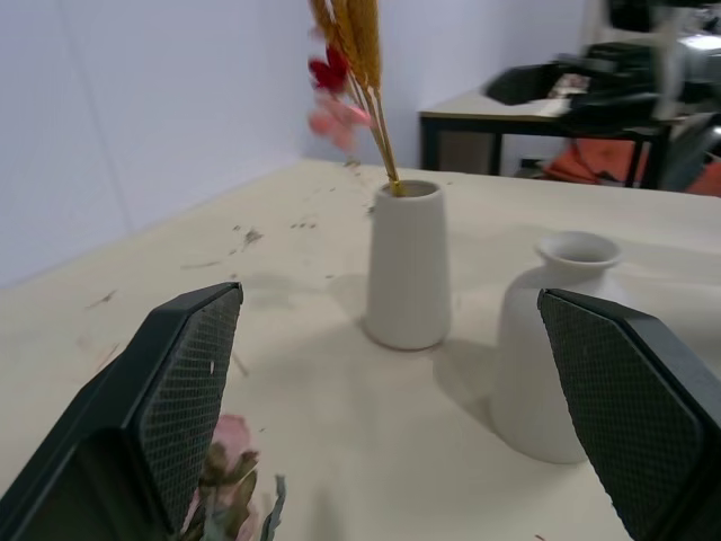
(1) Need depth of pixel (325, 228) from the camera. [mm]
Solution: Depth: 647 millimeters.
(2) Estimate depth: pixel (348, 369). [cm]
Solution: Maybe 37.3 centimeters.
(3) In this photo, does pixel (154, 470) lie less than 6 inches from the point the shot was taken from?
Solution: Yes
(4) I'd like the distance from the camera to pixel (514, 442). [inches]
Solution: Approximately 11.1 inches.
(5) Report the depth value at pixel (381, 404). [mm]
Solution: It's roughly 335 millimeters from the lens.
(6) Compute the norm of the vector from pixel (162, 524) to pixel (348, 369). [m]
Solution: Somewhere around 0.312 meters.
